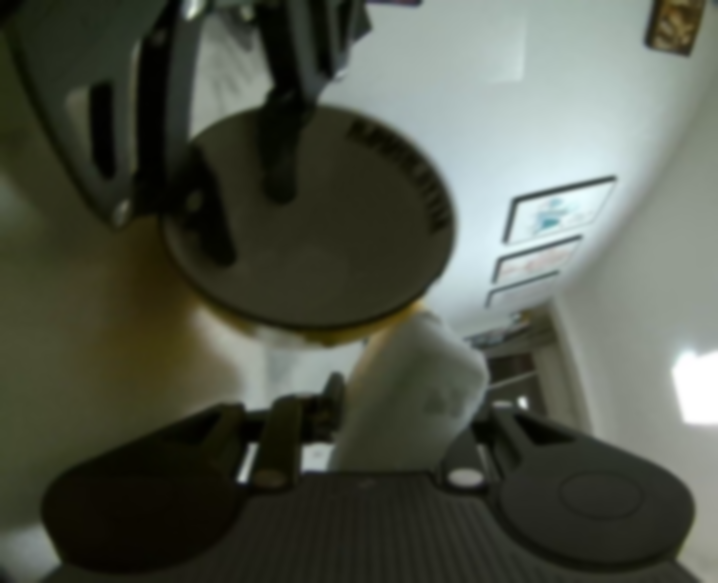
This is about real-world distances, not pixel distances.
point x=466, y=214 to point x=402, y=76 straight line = 3.1 ft
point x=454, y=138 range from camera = 3.9 ft
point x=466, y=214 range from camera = 5.6 ft
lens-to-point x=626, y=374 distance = 8.5 ft
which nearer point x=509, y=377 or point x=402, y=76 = point x=402, y=76
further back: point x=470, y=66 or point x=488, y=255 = point x=488, y=255
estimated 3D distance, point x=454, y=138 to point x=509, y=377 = 13.9 ft
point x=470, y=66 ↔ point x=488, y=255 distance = 5.0 ft
